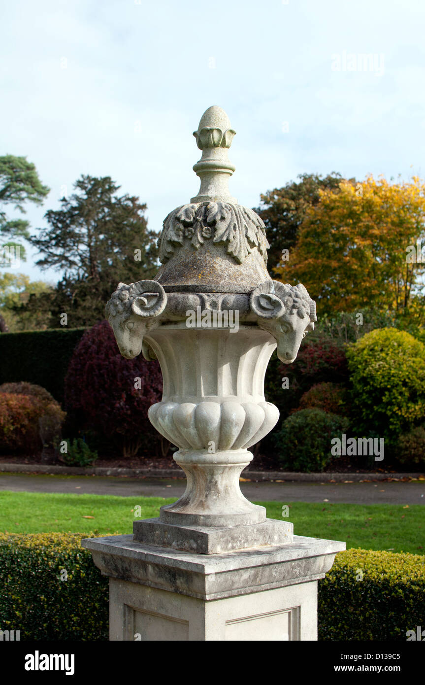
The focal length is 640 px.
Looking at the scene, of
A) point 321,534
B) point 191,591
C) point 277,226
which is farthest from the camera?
point 277,226

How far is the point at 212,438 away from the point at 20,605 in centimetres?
291

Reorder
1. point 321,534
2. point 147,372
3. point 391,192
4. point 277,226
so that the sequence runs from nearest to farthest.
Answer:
point 321,534
point 147,372
point 391,192
point 277,226

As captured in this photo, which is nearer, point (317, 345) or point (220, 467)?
point (220, 467)

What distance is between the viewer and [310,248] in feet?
68.1

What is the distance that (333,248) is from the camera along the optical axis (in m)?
20.2

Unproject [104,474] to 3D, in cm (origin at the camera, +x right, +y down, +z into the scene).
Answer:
(-220, 267, 1305)

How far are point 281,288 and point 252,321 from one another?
217mm

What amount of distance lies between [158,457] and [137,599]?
1099 centimetres

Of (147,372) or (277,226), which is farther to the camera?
(277,226)

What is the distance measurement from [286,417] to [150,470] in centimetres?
326

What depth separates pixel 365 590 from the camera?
4.53 m

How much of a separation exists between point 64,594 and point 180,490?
221 inches

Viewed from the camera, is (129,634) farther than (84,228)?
No

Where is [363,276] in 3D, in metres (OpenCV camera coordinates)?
(4.58, -1.99, 19.48)

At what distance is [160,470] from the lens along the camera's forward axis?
12742 mm

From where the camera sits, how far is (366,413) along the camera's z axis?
12.6 metres

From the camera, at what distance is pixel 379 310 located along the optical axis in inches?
628

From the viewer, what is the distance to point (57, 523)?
717 cm

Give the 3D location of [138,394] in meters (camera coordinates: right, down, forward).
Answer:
(-1.54, 1.07, 13.27)

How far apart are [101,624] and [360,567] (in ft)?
6.62

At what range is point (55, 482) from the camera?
1198 cm

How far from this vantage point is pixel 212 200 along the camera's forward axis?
137 inches
